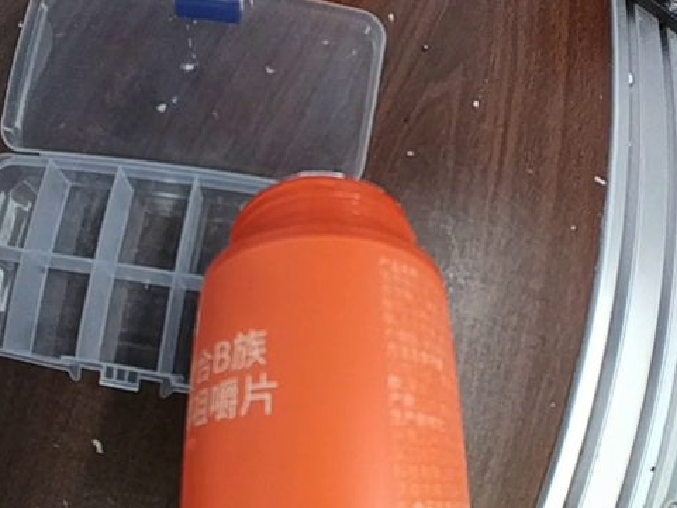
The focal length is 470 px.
Query: Next, the distance between the spot at (x=203, y=491) and the spot at (x=124, y=317). Answer in centimeters.
Result: The spot at (x=203, y=491) and the spot at (x=124, y=317) sit about 9.4 cm from each other.
Query: Next, the distance between the spot at (x=82, y=224) and the spot at (x=425, y=310). Answer in centimeters.
Result: The spot at (x=82, y=224) and the spot at (x=425, y=310) sit about 12.0 cm from each other.
Query: Next, the distance between the spot at (x=586, y=185) and the spot at (x=17, y=65). Answer in centimeters.
Result: The spot at (x=586, y=185) and the spot at (x=17, y=65) sit about 25.1 cm from each other.
